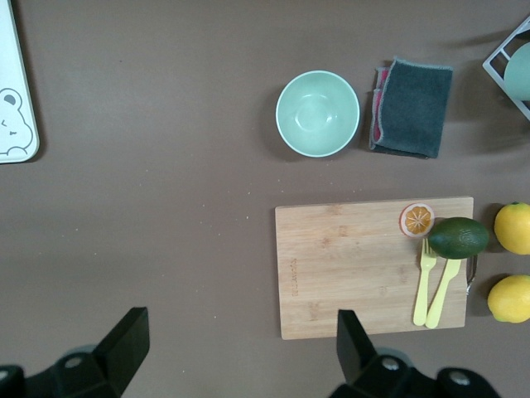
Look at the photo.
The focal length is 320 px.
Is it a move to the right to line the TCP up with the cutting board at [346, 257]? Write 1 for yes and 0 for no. 1
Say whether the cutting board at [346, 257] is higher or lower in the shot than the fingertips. Higher.
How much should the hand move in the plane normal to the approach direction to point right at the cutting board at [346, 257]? Right 14.7 centimeters; down 7.8 centimeters.
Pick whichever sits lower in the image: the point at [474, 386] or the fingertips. The point at [474, 386].
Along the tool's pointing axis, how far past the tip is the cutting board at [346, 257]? 36.4 centimeters.
